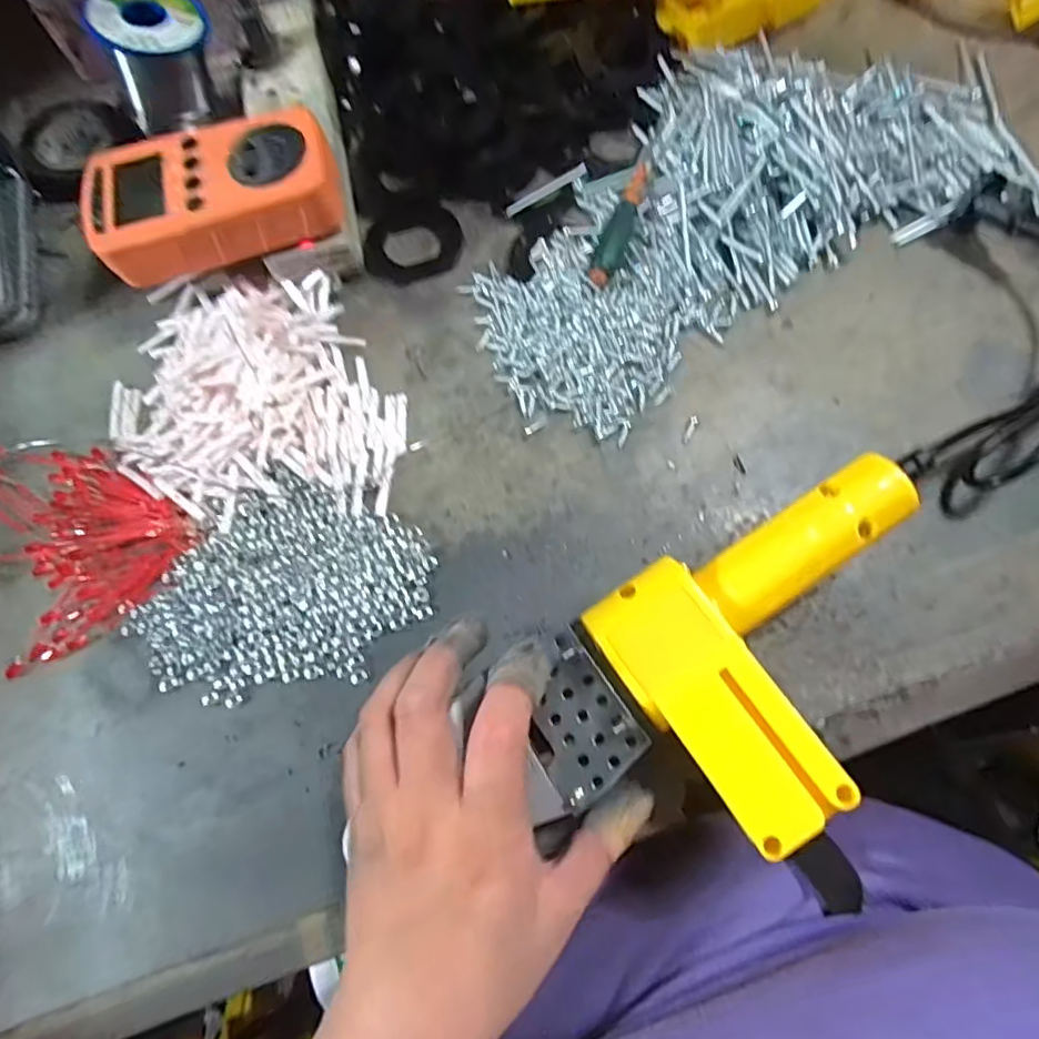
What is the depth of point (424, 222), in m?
0.377
